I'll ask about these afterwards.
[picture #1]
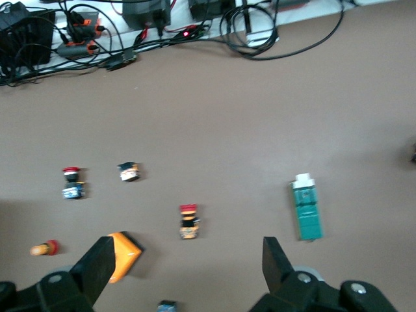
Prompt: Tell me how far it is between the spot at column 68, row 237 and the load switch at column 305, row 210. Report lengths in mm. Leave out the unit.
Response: 575

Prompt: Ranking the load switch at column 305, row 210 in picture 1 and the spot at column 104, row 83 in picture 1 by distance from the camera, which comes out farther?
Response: spot at column 104, row 83 in picture 1

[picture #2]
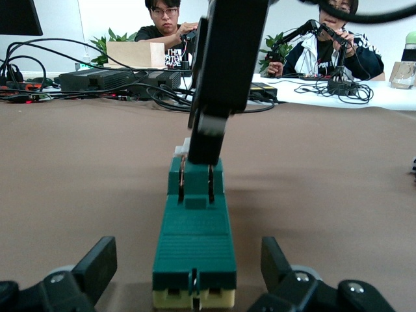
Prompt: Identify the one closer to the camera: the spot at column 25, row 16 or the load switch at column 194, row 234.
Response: load switch at column 194, row 234

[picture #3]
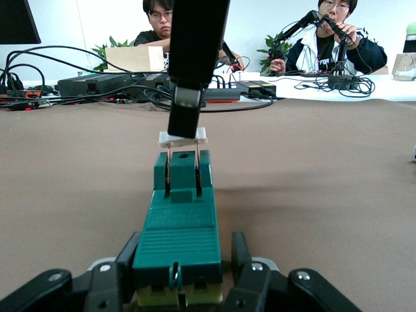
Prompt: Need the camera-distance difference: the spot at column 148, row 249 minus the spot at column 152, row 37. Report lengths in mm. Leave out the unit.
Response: -1423

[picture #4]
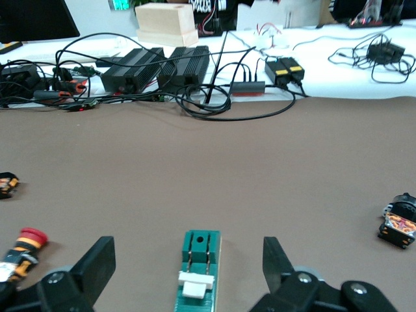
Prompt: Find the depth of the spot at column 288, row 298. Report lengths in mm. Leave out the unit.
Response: 93

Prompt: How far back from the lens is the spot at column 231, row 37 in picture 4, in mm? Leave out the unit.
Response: 1101

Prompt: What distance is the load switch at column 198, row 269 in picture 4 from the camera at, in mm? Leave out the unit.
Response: 300

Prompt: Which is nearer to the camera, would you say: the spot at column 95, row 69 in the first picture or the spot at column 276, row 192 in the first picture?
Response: spot at column 276, row 192 in the first picture

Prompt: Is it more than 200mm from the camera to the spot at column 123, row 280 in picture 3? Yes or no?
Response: No

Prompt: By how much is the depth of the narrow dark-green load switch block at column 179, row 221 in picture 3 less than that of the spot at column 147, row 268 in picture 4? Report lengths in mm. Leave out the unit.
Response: 190

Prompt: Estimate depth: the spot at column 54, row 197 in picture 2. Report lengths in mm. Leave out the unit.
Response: 236

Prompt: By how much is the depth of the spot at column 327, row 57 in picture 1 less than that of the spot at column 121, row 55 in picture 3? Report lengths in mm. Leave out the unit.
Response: 495

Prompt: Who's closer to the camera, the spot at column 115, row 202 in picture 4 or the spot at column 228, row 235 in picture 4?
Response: spot at column 228, row 235 in picture 4

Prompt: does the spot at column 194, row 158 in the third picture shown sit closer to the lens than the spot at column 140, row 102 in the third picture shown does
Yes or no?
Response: Yes

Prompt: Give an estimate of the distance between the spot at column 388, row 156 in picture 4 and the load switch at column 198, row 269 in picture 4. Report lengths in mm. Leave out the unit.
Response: 399

